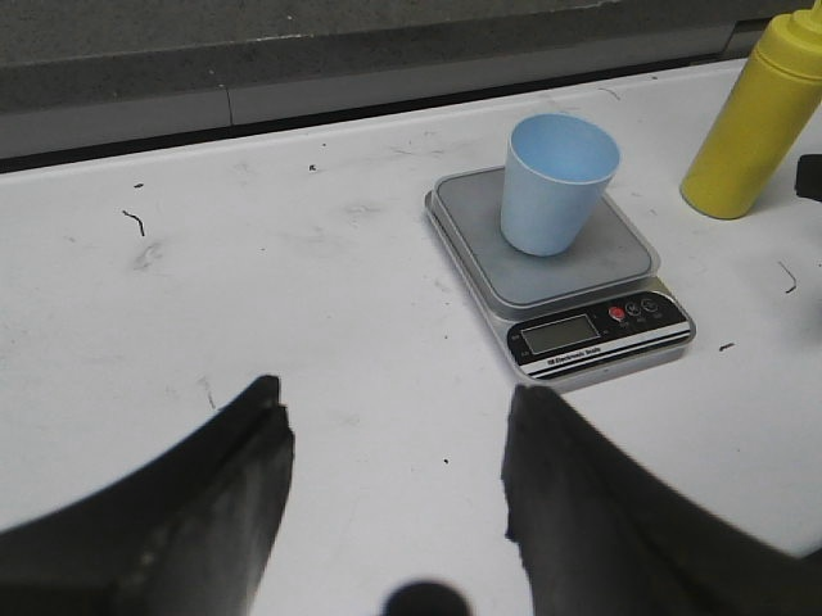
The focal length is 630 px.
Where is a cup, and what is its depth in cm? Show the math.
Position in the image: (563, 159)
Edges: (515, 247), (580, 119)
Size in pixels = √((580 − 515)² + (247 − 119)²) = 144 px
Real size ≈ 10.1 cm
Distance from the camera = focal length × real size / size in pixels = 630 × 10.1 / 144 = 44.2 cm
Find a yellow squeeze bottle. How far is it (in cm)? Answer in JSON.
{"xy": [775, 96], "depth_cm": 49.4}
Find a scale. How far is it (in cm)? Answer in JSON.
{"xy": [586, 315], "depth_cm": 45.9}
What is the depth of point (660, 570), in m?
0.068
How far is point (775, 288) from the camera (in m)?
0.527
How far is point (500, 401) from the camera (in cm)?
43.0
